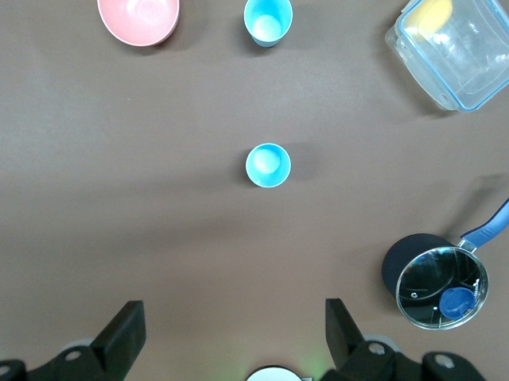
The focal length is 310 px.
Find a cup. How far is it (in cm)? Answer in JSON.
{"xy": [267, 17], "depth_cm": 54.6}
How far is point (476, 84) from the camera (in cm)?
52.4
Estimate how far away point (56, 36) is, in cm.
56.2
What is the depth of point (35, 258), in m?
0.66
